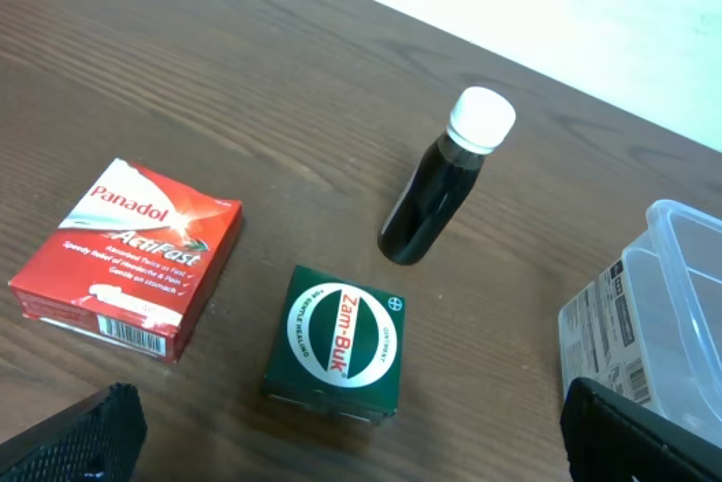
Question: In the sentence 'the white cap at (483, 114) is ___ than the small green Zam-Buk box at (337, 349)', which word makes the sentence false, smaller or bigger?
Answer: Bigger

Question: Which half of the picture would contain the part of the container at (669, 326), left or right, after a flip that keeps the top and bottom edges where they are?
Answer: Left

